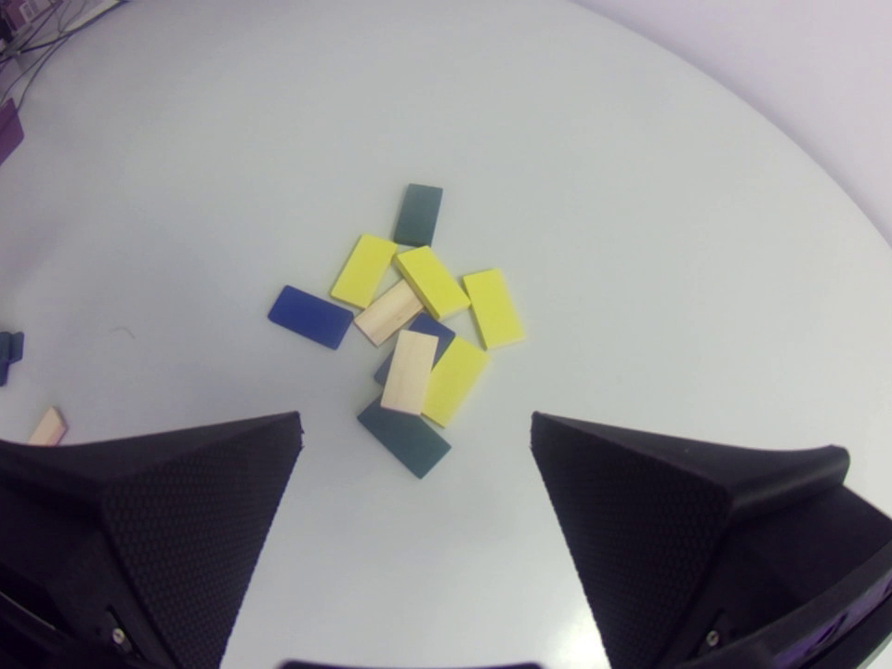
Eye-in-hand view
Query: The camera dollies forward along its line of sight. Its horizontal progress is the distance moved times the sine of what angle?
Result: About 21 degrees
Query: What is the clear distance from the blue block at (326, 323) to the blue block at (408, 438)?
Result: About 3.5cm
